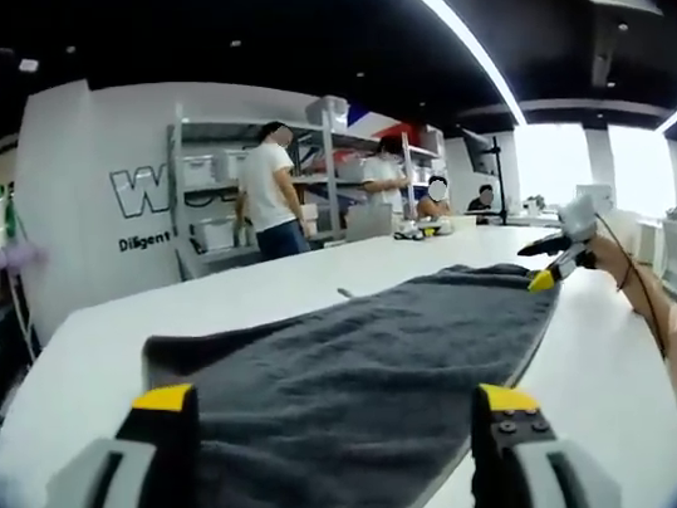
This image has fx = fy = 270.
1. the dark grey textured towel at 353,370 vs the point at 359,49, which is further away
the point at 359,49
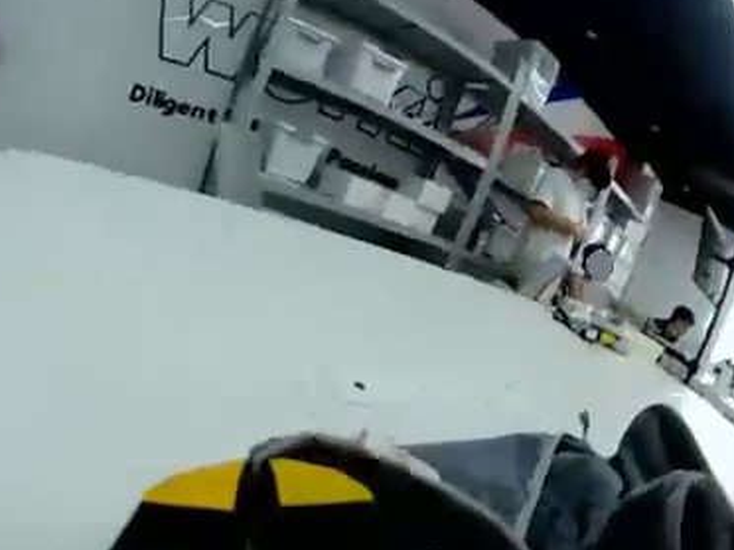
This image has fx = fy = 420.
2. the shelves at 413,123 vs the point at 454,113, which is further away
the point at 454,113
